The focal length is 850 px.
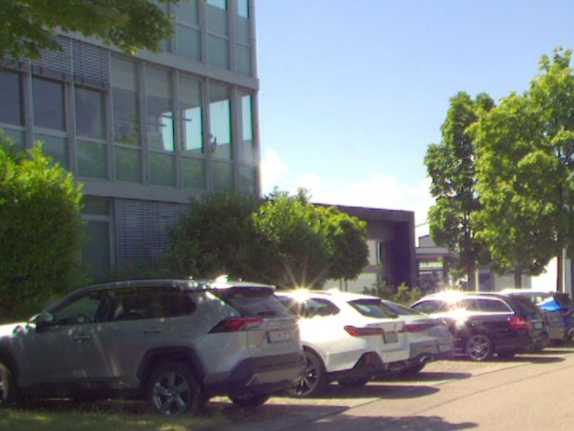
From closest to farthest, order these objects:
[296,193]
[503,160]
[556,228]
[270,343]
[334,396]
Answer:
1. [270,343]
2. [334,396]
3. [296,193]
4. [556,228]
5. [503,160]

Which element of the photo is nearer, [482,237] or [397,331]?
[397,331]

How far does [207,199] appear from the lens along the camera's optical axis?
22080mm

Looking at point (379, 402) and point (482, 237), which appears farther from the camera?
point (482, 237)

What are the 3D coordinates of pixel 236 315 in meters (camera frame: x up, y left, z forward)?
(-1.11, 0.56, 10.02)

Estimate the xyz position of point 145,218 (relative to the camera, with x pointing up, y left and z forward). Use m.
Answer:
(-0.12, 3.66, 23.86)

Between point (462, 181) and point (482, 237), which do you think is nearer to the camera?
point (482, 237)

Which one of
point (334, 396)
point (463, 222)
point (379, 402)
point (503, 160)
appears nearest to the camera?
point (379, 402)

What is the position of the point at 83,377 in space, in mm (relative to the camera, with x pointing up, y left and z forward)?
(-1893, 2399, 10784)

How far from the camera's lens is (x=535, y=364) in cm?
1737

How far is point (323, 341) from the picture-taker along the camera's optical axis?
40.0 ft

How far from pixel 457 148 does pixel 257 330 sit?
70.8ft

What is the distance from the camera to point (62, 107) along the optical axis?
24.8 metres

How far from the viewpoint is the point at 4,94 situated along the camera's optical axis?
1045 inches

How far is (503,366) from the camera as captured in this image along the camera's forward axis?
662 inches

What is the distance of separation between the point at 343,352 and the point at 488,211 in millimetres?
17659

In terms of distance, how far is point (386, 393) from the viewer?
12.3 meters

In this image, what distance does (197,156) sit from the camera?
2583cm

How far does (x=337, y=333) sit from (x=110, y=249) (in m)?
12.0

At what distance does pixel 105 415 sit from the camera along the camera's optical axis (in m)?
9.89

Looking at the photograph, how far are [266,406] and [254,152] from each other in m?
17.4

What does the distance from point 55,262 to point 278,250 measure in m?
6.87

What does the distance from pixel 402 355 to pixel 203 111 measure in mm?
14971
